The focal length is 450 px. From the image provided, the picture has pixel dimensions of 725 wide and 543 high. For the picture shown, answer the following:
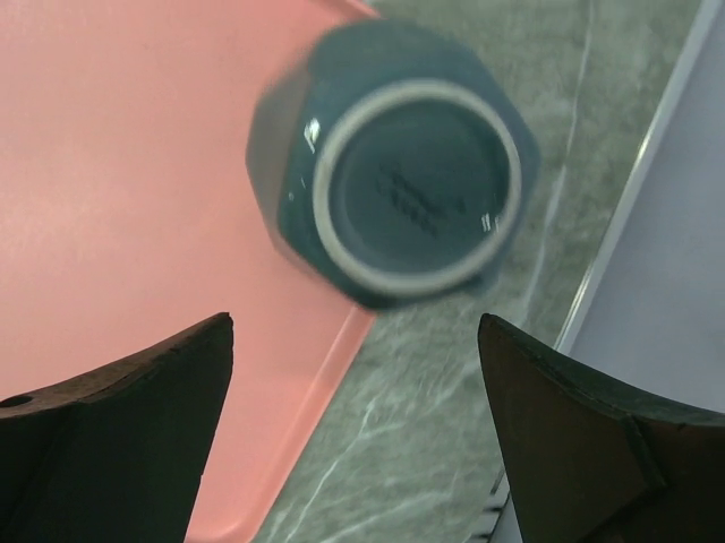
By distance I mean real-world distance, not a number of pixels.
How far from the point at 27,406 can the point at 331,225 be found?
0.062 m

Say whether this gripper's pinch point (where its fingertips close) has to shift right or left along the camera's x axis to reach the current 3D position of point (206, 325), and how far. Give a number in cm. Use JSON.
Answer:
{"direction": "left", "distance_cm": 4.2}

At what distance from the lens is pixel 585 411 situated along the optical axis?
0.074 m

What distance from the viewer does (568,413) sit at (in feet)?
0.263

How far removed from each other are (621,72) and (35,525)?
26.7 cm

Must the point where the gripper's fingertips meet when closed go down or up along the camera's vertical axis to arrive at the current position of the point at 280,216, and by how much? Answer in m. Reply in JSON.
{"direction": "up", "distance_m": 0.030}

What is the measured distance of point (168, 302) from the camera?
0.692 feet

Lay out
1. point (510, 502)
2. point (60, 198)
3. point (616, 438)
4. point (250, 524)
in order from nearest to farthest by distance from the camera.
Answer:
point (616, 438) < point (60, 198) < point (250, 524) < point (510, 502)

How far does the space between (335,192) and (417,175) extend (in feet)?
0.059

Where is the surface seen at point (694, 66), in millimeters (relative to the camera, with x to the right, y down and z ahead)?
(168, -105, 229)

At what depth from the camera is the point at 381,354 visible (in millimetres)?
249

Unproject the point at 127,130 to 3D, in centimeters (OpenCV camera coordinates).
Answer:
(-9.9, -5.7, 18.0)

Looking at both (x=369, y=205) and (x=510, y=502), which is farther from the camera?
(x=510, y=502)

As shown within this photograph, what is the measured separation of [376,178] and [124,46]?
0.139 meters

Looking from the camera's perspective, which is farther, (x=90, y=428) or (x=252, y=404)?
(x=252, y=404)

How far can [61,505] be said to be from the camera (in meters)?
0.068

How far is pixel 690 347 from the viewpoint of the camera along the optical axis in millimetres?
241

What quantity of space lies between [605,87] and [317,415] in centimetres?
22.7

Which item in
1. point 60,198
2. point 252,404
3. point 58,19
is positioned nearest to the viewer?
point 58,19

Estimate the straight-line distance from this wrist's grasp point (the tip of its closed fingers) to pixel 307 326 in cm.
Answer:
8.6

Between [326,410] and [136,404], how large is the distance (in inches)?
7.02

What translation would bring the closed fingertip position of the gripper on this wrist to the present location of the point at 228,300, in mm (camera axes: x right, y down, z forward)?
(-64, -3, 67)

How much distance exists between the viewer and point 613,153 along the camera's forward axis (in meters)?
0.233

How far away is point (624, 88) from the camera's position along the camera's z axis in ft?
0.724

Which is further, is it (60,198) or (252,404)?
(252,404)

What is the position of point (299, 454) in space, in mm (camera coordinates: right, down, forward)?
(-40, 105, 252)

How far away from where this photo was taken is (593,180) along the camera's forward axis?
0.236m
